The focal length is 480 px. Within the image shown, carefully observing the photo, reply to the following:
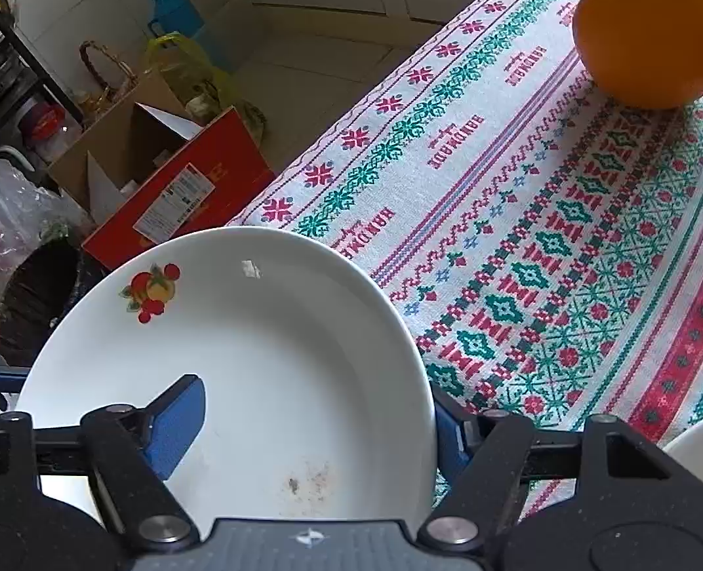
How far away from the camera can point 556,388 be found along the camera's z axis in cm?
15.7

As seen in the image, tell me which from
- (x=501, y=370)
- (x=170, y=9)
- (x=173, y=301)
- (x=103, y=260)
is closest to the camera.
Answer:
(x=501, y=370)

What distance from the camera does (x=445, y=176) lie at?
21.8 centimetres

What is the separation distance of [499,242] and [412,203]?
0.045 m

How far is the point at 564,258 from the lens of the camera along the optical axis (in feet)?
0.594

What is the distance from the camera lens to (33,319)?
2.746 ft

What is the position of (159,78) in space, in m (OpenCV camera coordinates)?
(-0.385, -0.422, 0.876)

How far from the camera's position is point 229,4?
1400mm

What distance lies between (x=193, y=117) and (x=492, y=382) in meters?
1.074

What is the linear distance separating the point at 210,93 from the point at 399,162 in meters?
0.997

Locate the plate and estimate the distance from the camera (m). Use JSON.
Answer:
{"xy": [261, 337], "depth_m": 0.176}

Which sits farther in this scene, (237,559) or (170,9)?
(170,9)

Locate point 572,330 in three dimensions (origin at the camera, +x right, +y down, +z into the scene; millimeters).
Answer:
(81, 17, 165)

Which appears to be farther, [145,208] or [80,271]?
[80,271]

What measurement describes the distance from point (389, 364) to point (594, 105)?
0.177 meters

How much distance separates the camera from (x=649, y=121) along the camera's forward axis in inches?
7.83

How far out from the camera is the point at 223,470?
0.159 m

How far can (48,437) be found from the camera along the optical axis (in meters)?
0.081
